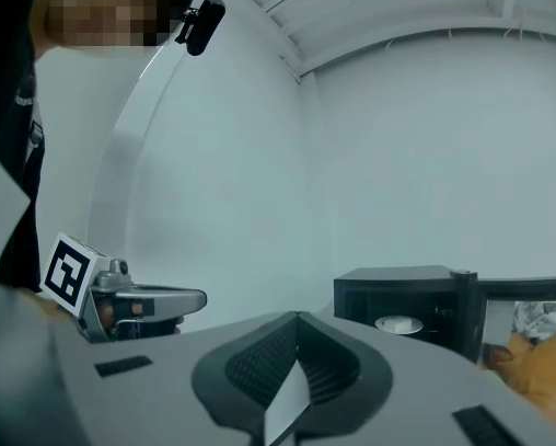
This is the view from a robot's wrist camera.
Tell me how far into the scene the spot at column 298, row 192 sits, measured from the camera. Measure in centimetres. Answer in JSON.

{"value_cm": 100.0}

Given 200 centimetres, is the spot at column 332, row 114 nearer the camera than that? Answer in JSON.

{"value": true}

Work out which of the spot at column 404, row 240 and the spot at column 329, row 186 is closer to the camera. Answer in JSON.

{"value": "spot at column 404, row 240"}

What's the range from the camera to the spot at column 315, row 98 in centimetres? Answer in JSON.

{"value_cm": 118.9}

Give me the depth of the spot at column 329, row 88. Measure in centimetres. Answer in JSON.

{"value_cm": 114.1}

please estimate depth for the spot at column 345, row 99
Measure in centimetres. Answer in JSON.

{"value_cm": 103.5}

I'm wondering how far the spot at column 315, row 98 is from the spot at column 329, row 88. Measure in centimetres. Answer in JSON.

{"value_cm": 15.4}

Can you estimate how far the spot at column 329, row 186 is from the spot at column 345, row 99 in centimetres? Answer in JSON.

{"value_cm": 73.3}

